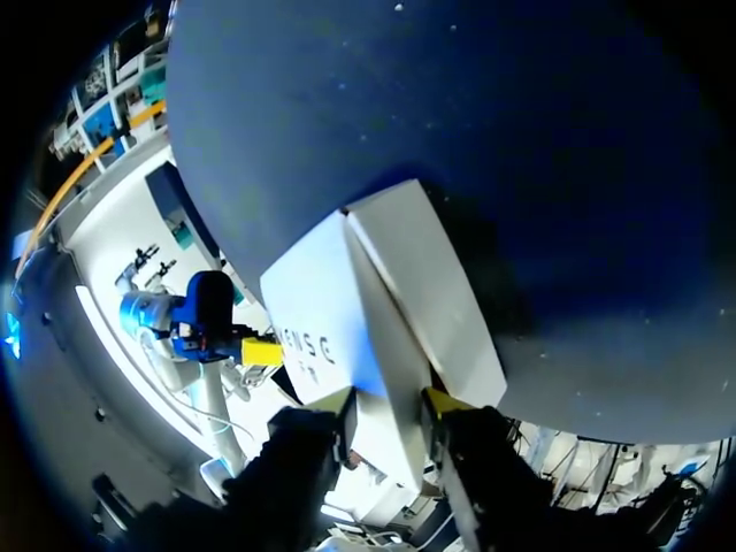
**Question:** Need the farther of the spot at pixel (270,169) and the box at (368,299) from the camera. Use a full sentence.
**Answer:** Of the two, the spot at pixel (270,169) and the box at (368,299), the farther is the spot at pixel (270,169).

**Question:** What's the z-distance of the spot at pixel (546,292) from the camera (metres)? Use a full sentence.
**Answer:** In this image, the depth of the spot at pixel (546,292) is roughly 0.085 m.

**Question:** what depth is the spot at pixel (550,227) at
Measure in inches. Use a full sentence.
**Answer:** The camera sees the spot at pixel (550,227) at a depth of 2.7 in.

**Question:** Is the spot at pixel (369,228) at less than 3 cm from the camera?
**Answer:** nope

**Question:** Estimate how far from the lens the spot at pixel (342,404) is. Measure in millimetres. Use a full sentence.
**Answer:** The distance from the camera to the spot at pixel (342,404) is 86 mm.

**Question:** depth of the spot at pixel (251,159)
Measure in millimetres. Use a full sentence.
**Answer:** The spot at pixel (251,159) sits 163 mm from the camera.

